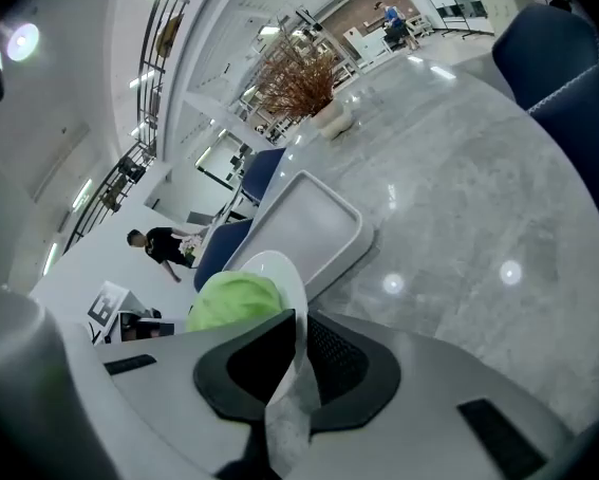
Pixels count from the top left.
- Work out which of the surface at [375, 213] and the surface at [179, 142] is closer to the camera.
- The surface at [375, 213].
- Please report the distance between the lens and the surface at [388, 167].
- ~184mm.
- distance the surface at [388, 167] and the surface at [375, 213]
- ~71mm.
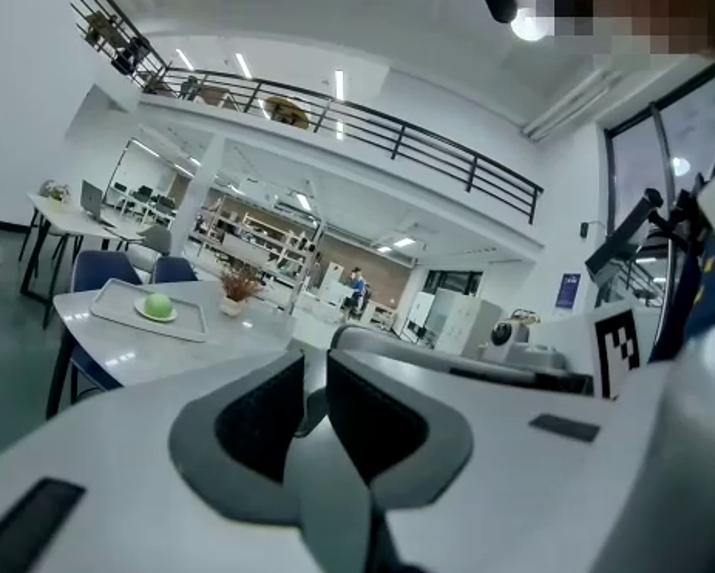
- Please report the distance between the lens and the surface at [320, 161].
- ~2718mm.
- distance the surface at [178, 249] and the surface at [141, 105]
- ~3062mm.
